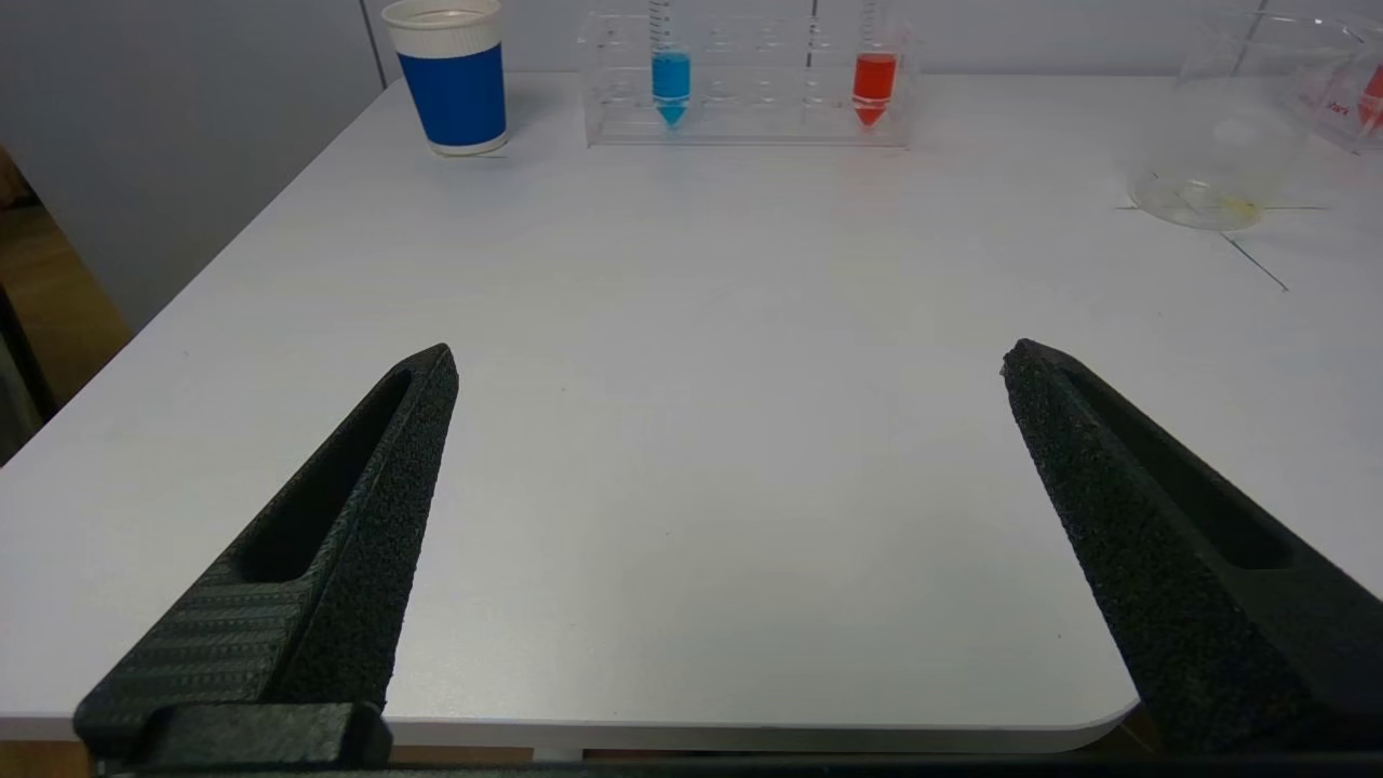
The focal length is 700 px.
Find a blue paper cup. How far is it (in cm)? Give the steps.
Pixel: (448, 55)
Endpoints: (406, 79), (502, 73)
Size in pixels = √((502 − 406)² + (79 − 73)²) = 96 px
Actual size ≈ 6.4 cm
Depth = focal length × actual size / size in pixels = 700 × 6.4 / 96 = 46.7 cm
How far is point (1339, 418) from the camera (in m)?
0.298
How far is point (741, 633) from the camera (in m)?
0.227
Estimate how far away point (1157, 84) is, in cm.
61.1
